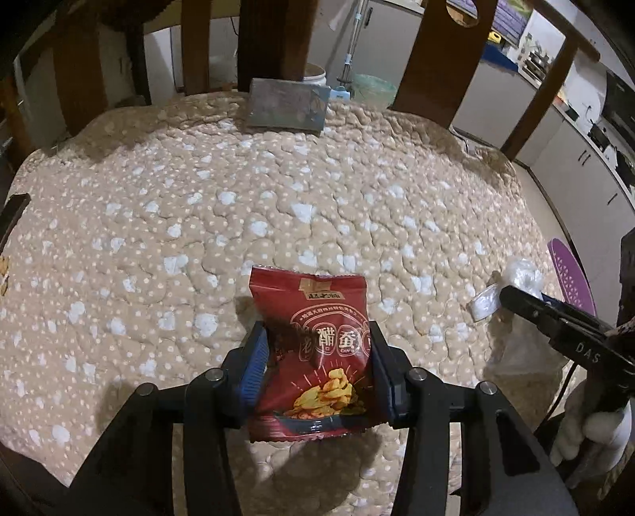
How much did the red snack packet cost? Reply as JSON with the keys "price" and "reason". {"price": null, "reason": "The photo doesn't show what the packet cost, so I can't tell."}
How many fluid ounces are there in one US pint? 16 US fluid ounces
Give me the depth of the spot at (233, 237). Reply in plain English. Seen from the camera, the spot at (233, 237) lies at a depth of 6.2 inches.
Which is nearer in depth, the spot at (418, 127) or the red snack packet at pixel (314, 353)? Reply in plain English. For the spot at (418, 127) versus the red snack packet at pixel (314, 353), closer to the camera is the red snack packet at pixel (314, 353).
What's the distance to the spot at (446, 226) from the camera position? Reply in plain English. In camera coordinates, the spot at (446, 226) has a depth of 8.0 inches.
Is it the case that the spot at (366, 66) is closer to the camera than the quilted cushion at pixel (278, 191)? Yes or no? No.
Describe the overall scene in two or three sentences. A black gripper holds a shiny red snack packet over a beige quilted surface patterned with pale hearts and dots. Wooden slats rise along the far edge, with a small grey box-like object lying near them. White cabinets and a cluttered counter are visible in the background, and another dark gripper arm and a white-gloved hand appear on the right.
